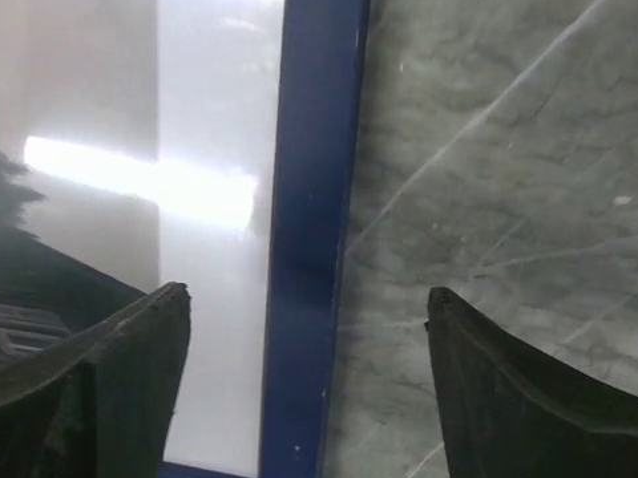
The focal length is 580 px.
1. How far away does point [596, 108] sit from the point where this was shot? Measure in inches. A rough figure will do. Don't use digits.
six inches
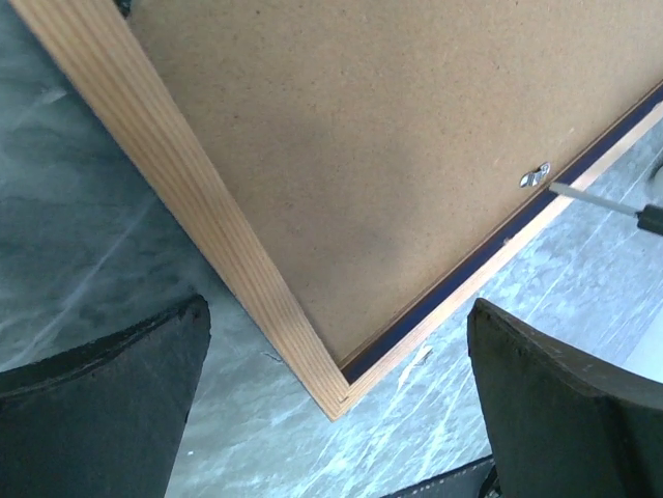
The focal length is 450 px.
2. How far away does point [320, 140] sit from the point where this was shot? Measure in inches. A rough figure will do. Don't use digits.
five inches
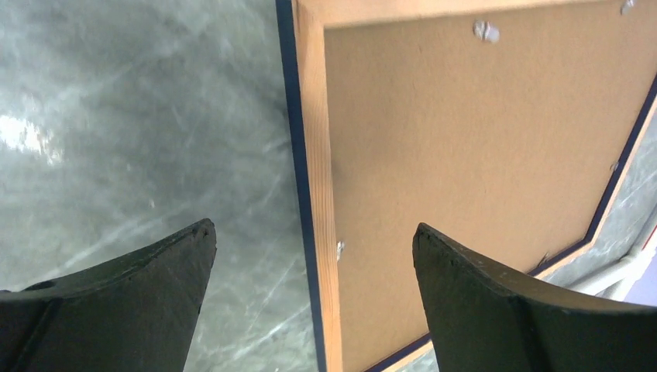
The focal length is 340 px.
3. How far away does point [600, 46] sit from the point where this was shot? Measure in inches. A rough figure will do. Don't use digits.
eleven inches
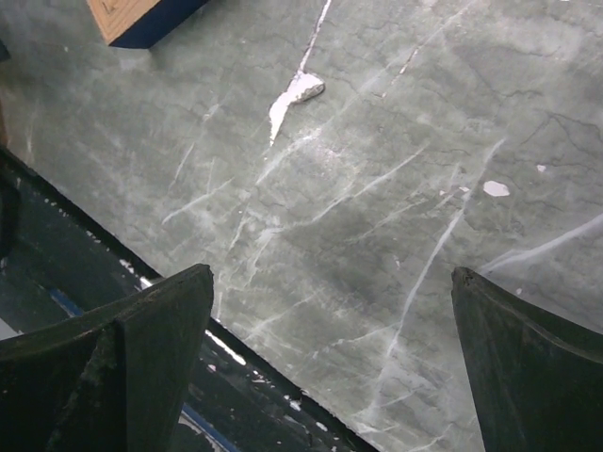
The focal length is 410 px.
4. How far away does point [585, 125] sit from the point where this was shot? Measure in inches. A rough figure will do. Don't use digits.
four inches
